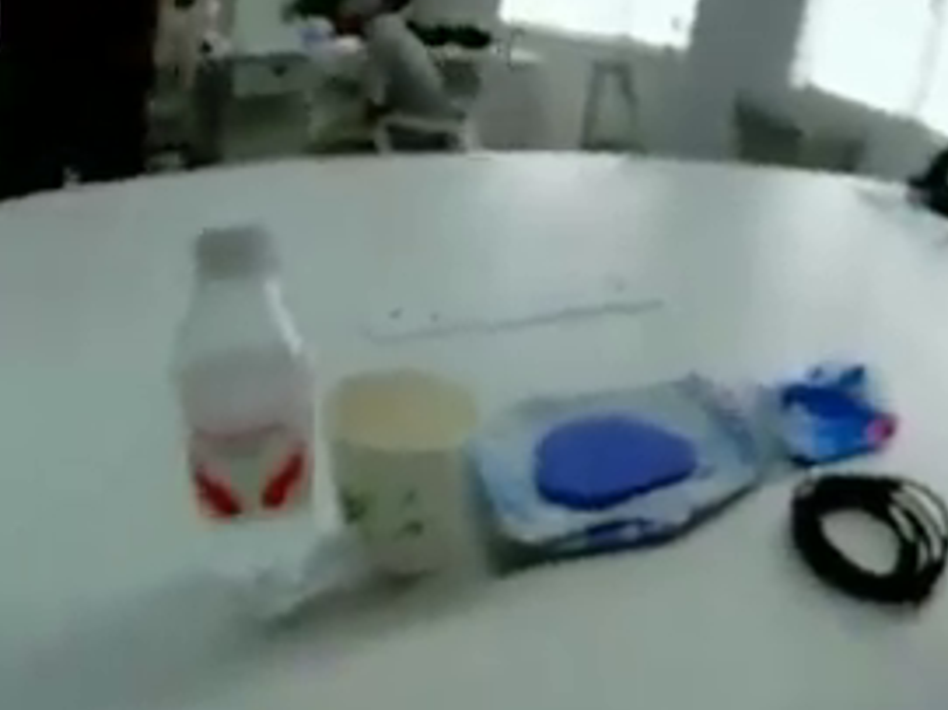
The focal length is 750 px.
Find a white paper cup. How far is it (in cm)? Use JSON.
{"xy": [404, 424], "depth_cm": 31.7}
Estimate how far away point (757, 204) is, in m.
1.143
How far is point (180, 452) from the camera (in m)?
0.399
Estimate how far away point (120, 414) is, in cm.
41.8
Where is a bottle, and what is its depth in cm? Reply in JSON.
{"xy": [239, 348], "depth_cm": 24.3}
